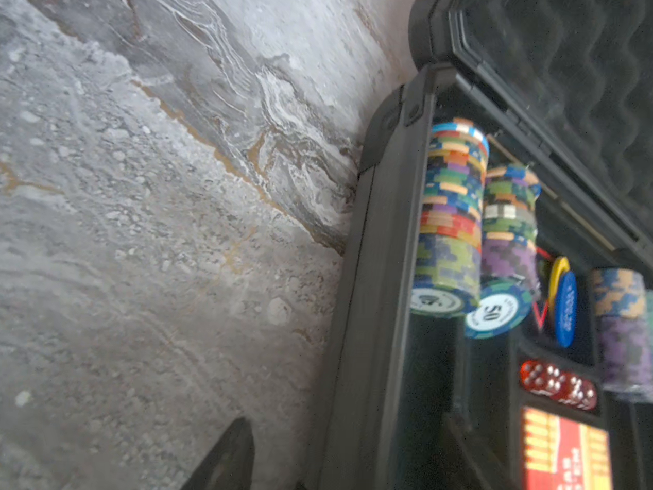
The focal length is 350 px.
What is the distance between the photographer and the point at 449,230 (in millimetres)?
137

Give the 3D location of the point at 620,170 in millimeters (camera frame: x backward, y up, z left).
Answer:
(-227, 49, -205)

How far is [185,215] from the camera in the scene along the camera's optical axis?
0.129 m

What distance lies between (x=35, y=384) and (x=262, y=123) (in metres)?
0.112

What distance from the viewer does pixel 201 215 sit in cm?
13.2

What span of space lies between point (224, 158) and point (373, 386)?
0.098 m

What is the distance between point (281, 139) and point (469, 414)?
5.88 inches

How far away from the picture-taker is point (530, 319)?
202 mm

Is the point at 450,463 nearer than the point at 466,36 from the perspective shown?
Yes

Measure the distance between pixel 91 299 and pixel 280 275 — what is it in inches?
2.45

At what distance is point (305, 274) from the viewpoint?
0.150 m

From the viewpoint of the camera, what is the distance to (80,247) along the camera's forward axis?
0.111 m

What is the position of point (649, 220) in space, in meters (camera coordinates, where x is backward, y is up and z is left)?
(-0.249, 0.018, -0.248)

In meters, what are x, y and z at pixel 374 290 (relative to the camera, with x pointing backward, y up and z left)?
(-0.121, -0.015, -0.017)

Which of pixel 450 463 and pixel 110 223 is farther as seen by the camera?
pixel 110 223

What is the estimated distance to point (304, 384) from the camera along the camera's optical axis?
0.140 meters

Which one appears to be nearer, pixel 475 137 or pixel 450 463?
pixel 450 463

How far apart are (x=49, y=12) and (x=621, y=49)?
0.288 meters

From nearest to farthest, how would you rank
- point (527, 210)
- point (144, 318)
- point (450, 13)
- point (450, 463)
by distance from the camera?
point (450, 463)
point (144, 318)
point (450, 13)
point (527, 210)

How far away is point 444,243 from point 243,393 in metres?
0.092

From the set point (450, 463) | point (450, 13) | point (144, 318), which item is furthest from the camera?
point (450, 13)

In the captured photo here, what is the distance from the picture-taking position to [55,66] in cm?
11.7

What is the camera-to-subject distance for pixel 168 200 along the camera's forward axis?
127 mm
